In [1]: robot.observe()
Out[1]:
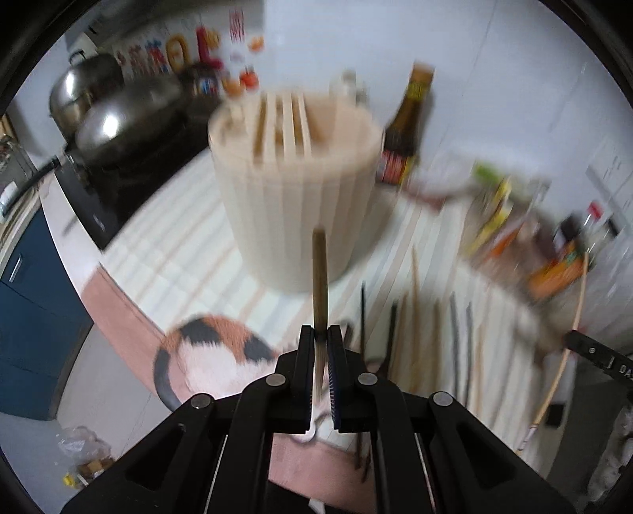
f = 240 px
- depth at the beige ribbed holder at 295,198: 15.8cm.
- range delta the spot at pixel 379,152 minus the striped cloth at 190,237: -17.8cm.
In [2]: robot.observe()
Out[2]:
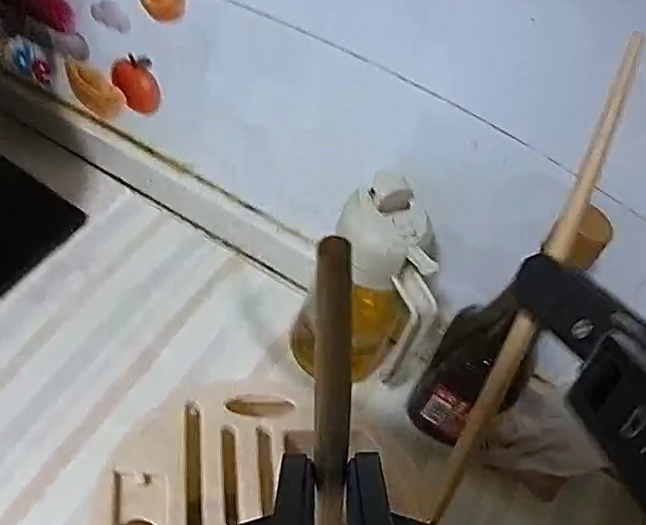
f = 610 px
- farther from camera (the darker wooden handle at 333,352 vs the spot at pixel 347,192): The spot at pixel 347,192.
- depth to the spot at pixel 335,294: 12.7cm.
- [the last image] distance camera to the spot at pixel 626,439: 9.1cm.
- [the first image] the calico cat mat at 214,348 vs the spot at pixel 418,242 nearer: The calico cat mat at 214,348.
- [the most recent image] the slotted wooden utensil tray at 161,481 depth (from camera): 22.1cm.
